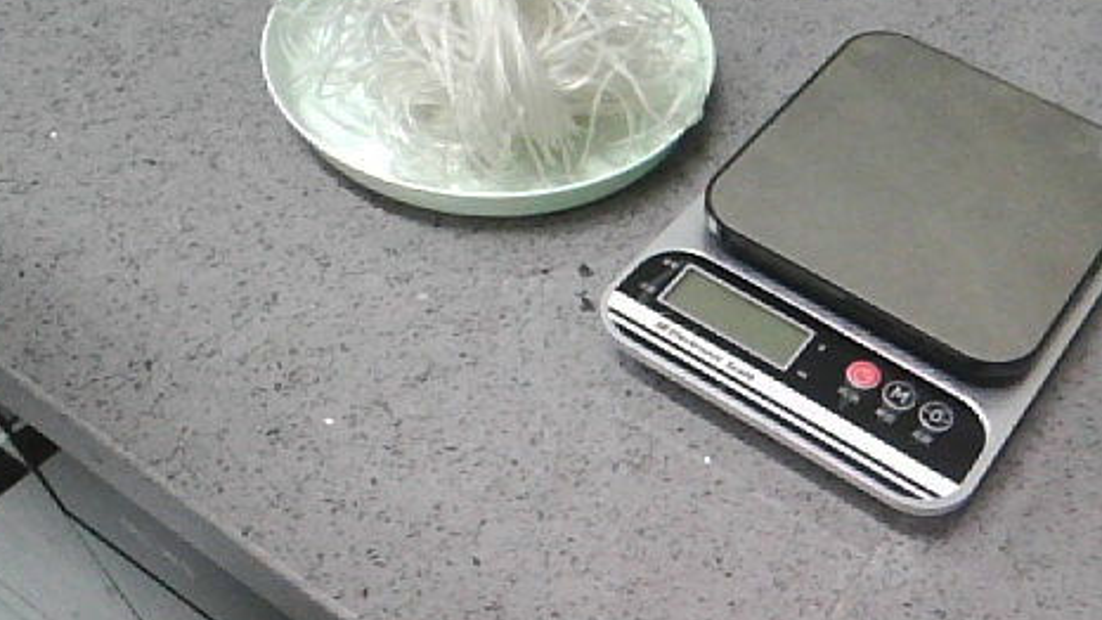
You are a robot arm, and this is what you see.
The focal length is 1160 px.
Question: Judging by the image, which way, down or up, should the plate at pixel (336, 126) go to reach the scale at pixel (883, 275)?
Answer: down

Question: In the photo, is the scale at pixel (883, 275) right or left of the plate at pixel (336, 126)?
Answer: right

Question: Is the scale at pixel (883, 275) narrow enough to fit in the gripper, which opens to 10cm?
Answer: no

